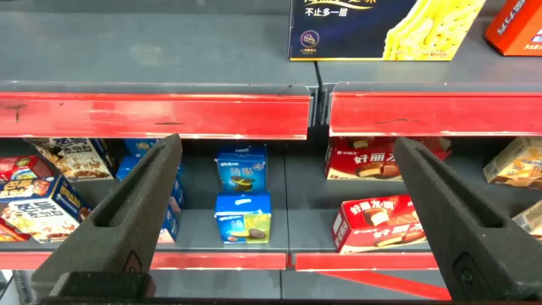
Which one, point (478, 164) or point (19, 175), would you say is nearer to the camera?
point (19, 175)

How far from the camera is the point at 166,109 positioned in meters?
0.248

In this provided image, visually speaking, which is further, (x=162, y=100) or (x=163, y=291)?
(x=163, y=291)

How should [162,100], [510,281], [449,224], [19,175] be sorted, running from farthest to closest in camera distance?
[19,175]
[162,100]
[449,224]
[510,281]

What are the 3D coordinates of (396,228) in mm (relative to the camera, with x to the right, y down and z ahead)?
(234, 140, 508)

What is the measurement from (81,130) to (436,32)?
0.338 meters

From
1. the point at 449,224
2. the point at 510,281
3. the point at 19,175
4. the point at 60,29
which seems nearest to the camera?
the point at 510,281

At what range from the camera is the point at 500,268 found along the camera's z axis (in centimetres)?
6.6

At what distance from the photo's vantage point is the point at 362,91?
0.248m

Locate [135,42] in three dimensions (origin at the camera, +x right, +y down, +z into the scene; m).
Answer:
(-0.140, -0.115, 0.288)

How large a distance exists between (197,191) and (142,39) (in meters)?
0.398

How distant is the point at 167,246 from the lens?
555 millimetres

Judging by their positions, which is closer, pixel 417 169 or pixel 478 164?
pixel 417 169

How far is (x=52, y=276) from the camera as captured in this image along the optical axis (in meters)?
0.061

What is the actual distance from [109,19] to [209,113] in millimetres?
193

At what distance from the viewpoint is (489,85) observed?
0.809 ft

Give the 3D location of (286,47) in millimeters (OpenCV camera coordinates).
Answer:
(18, -109, 287)

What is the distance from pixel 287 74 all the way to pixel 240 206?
0.946ft

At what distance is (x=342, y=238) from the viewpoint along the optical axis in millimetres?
538

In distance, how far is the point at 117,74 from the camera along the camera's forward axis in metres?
0.253

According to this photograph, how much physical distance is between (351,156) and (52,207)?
57.6cm

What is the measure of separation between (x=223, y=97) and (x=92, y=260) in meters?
0.194

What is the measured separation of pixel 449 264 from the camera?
0.283 feet
